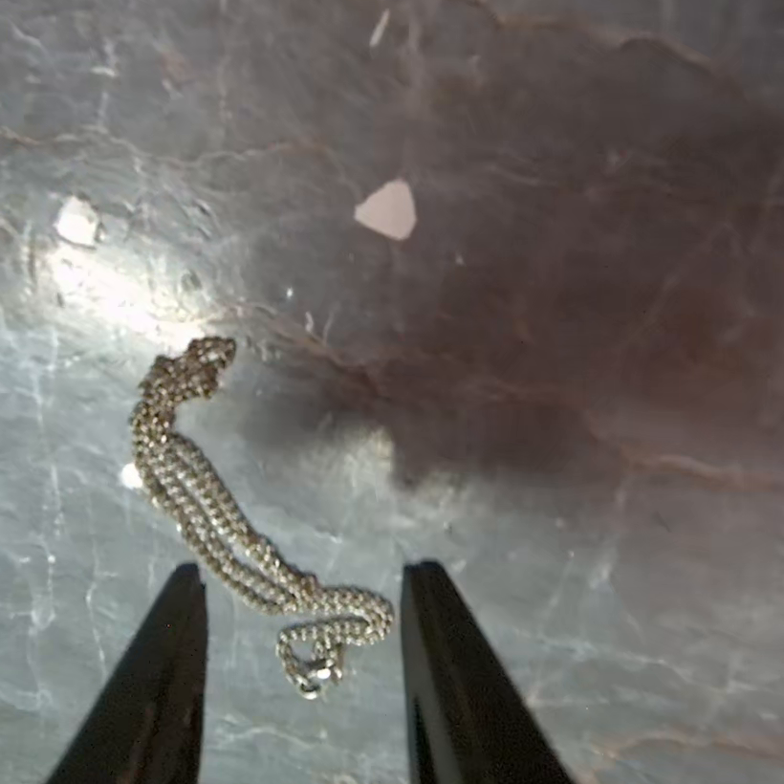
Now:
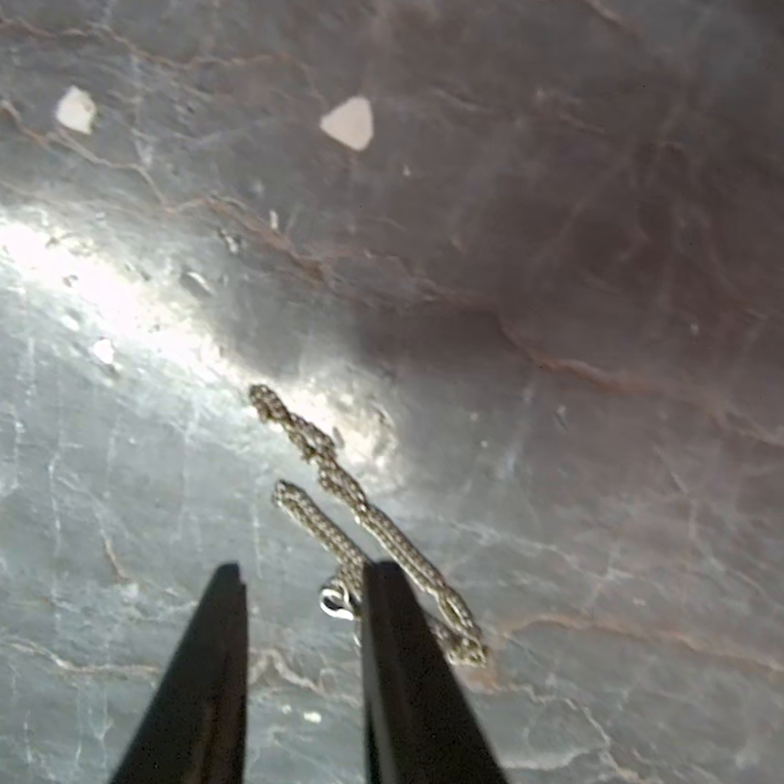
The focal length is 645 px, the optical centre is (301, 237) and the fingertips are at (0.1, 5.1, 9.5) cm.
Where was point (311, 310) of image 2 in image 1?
[360, 418]
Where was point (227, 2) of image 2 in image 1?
[234, 88]
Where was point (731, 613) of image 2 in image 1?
out of view
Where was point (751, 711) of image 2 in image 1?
out of view
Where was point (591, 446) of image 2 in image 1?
[701, 549]
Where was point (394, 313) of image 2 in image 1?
[456, 416]
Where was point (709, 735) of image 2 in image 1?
out of view
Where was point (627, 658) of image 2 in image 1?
[757, 776]
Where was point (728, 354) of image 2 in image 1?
out of view
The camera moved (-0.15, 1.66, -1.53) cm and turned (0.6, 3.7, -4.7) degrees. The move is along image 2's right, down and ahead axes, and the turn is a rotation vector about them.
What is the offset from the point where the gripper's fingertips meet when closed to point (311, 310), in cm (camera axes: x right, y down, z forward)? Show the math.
Same point in image 1: (360, 418)
Lens distortion: small
Corrected for the turn = (360, 418) rotated by (-0.6, -3.7, 4.7) degrees = (303, 427)
Disparity in y = 427 - 310 = 117 px
Pixels from centre = 427 - 237 = 190 px
Depth = (focal length × move down - pixels from centre × move ahead) / disparity = (645 × 1.66 - 190 × (-1.53)) / 117 = (1070.7 - (-290.7)) / 117 = 1361.4 / 117 = 11.6 cm
Right of the camera = (x - centre x) × depth / focal length = (311 - 301) × 11.6 / 645 = 0.2 cm
Down from the camera = (y - centre y) × depth / focal length = (310 - 237) × 11.6 / 645 = 1.3 cm
Offset = (right, down, depth) - fingertips = (0.2, 1.3, 11.6) - (0.1, 5.1, 9.5) = (0.1, -3.8, 2.1) cm
Between the fingers? no
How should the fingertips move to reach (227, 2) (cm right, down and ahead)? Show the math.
Same point in image 1: (234, 88)
Lens distortion: small, but non-square pixels can throw off triangulation
Depth by eye ≈ 10.8 cm
Right of the camera ≈ -1.3 cm
Down from the camera ≈ -3.7 cm
Offset = (right, down, depth) - fingertips = (-1.3, -3.7, 10.8) - (0.1, 5.1, 9.5) = (-1.4, -8.8, 1.3) cm
Between the fingers? no
